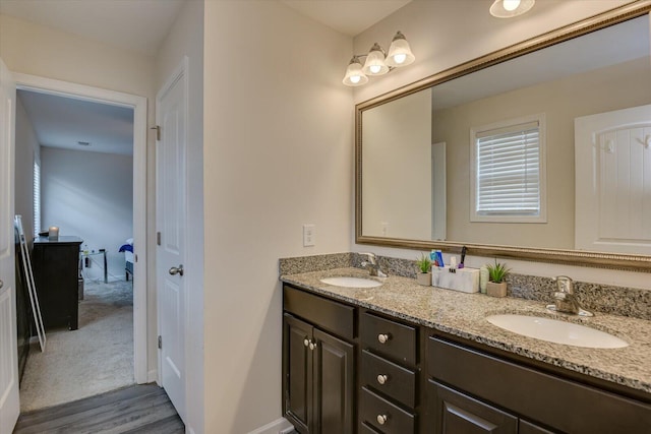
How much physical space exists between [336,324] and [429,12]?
65.8 inches

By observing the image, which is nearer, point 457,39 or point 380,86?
point 457,39

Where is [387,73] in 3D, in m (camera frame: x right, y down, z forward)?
(0.37, -0.86, 1.94)

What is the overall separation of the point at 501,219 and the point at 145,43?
253 cm

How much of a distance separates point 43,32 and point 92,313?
131 inches

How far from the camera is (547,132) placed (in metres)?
1.36

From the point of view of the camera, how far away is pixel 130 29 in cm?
209

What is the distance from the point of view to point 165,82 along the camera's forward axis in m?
2.15

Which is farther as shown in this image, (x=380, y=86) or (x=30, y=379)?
(x=30, y=379)

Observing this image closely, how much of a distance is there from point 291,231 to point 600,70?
1544 mm

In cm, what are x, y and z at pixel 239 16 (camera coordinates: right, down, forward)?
(-44, -103, 166)

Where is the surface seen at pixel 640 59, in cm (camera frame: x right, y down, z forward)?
(112, -56, 115)

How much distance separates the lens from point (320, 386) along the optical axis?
157 centimetres

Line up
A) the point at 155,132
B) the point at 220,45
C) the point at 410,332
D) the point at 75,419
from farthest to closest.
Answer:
the point at 155,132
the point at 75,419
the point at 220,45
the point at 410,332

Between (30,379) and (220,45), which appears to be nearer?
(220,45)

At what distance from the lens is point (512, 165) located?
1478mm

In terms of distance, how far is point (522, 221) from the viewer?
143 centimetres

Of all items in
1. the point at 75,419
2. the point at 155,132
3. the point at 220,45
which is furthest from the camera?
the point at 155,132

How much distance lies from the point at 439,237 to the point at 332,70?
4.05 feet

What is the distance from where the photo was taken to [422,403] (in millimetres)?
1123

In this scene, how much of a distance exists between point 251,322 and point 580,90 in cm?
182

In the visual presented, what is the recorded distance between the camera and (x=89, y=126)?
418 cm

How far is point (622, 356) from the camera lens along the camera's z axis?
0.81 m
